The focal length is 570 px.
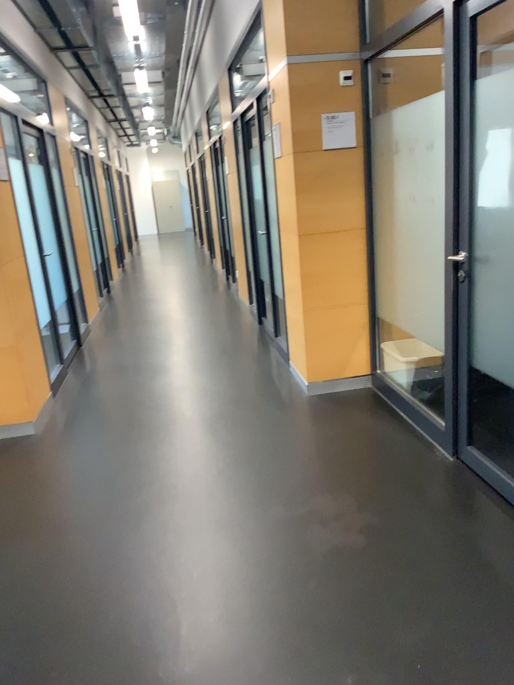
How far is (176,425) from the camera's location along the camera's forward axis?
11.9 ft

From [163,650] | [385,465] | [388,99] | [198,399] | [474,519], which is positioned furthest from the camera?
[198,399]

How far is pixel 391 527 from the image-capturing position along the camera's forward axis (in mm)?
2369

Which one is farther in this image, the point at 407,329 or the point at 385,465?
the point at 407,329

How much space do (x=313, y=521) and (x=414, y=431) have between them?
1.03 meters

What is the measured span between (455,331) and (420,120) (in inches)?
59.9

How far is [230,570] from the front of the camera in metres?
2.19

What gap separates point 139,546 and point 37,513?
0.64 meters

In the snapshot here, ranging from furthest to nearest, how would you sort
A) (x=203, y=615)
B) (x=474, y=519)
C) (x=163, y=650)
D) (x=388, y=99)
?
1. (x=388, y=99)
2. (x=474, y=519)
3. (x=203, y=615)
4. (x=163, y=650)

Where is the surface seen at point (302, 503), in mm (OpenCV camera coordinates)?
(203, 741, 2611)

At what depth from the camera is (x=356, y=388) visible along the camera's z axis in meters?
3.95

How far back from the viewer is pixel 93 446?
3.39 meters

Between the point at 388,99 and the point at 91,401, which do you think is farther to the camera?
the point at 91,401

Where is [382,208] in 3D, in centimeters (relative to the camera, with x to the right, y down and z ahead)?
(80, -84, 366)

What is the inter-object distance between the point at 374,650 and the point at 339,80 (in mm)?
3044

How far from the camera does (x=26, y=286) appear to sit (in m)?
3.77

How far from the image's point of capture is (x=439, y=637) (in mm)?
1788

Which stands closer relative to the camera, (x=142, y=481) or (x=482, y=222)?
(x=482, y=222)

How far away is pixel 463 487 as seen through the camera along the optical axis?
103 inches

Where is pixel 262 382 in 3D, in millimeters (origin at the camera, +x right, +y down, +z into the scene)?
(32, 315, 4277)

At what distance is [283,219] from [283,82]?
799mm

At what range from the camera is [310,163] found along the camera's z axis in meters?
3.54

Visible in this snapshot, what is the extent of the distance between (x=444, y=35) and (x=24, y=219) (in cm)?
334
